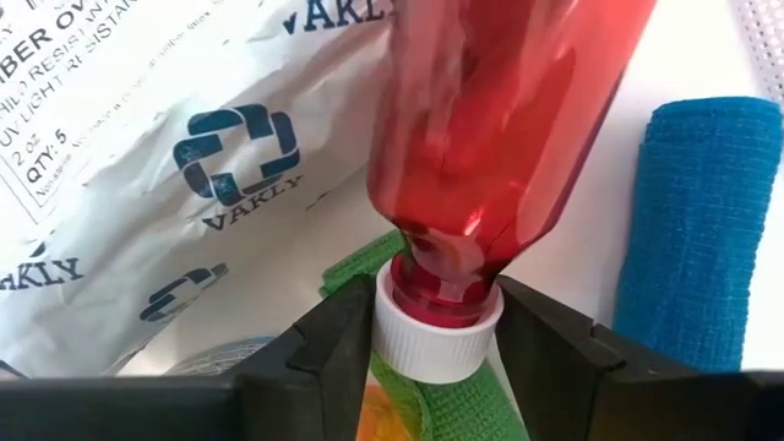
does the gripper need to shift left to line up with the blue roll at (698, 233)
No.
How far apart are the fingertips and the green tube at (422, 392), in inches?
1.2 in.
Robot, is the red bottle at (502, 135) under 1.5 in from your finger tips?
No.
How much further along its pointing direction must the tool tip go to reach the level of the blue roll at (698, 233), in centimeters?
1.1 cm.
